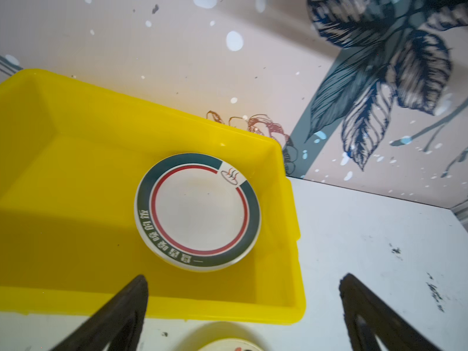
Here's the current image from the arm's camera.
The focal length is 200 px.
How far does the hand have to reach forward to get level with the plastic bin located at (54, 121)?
23.9 centimetres
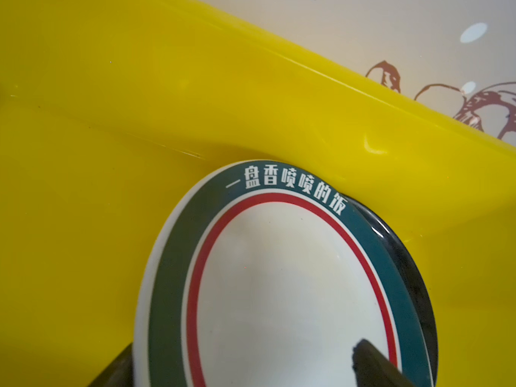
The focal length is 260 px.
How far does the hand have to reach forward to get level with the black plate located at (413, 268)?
8.4 centimetres
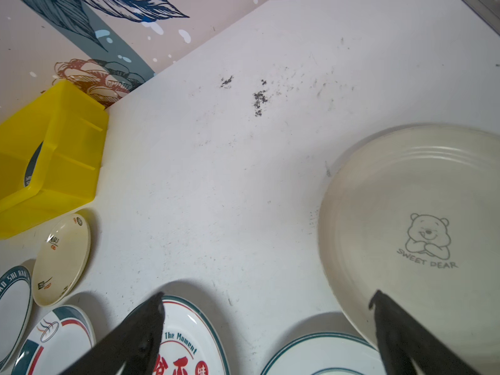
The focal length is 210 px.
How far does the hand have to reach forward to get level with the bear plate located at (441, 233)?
9.3 centimetres
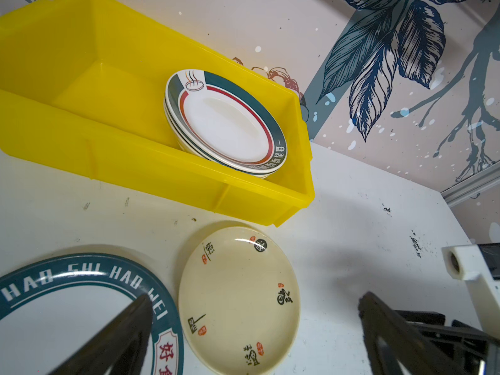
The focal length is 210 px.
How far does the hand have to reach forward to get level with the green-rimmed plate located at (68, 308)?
6.1 centimetres
